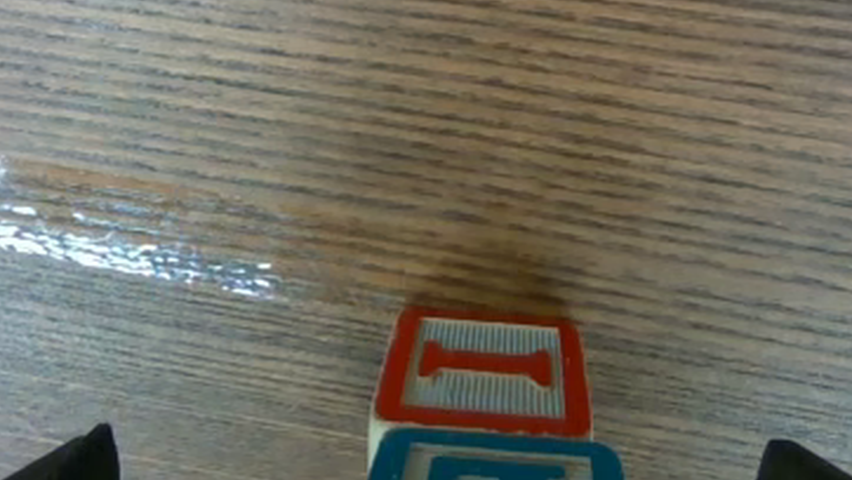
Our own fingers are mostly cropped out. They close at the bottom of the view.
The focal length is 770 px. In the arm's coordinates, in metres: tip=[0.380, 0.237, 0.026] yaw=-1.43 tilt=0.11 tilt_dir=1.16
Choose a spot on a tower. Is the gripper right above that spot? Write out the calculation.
Tower: at (490, 478)
Going straight down, the gripper lands at: (433, 476)
Offset right in the image ≈ 0.006 m
Offset up in the image ≈ 0.002 m
Image right, in the arm's axes = (cos(yaw), sin(yaw)) = (cos(-1.43), sin(-1.43)) = (0.140, -0.990)
Image up, in the arm's axes = (-sin(yaw), cos(yaw)) = (0.990, 0.140)
Move = offset right × image right + offset up × image up = 0.006 × (0.140, -0.990) + 0.002 × (0.990, 0.140) = (0.003, -0.006) m
New position = tip + move = (0.380, 0.237) + (0.003, -0.006) = (0.383, 0.231) m
Distance to move = √(0.003² + (-0.006)²) = 0.007 m
Lined up (within 0.02 m)? 0.007 < 0.02, so yes
